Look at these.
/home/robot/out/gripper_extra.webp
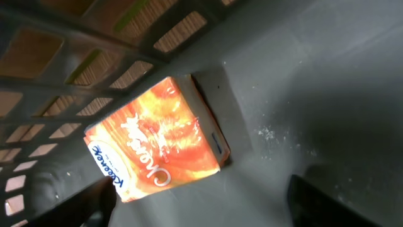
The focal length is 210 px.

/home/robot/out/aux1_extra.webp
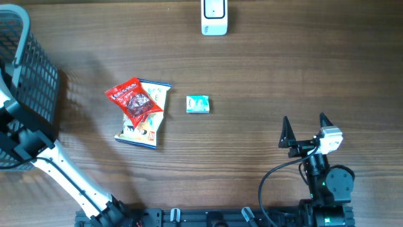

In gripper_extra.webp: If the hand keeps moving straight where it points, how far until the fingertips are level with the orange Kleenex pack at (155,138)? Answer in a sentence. That'd be 0.4 inches.
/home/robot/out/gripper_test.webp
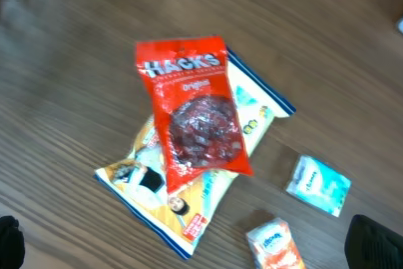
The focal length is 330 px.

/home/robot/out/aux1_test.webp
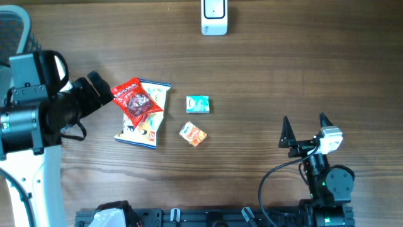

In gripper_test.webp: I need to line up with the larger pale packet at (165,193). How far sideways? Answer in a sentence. It's 0.8 inches left.
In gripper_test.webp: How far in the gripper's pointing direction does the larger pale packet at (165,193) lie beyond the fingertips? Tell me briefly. 7.9 inches.
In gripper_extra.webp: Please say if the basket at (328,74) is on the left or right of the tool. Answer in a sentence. For the basket at (328,74), it's right.
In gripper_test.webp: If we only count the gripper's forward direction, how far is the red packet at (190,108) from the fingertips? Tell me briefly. About 9.5 inches.
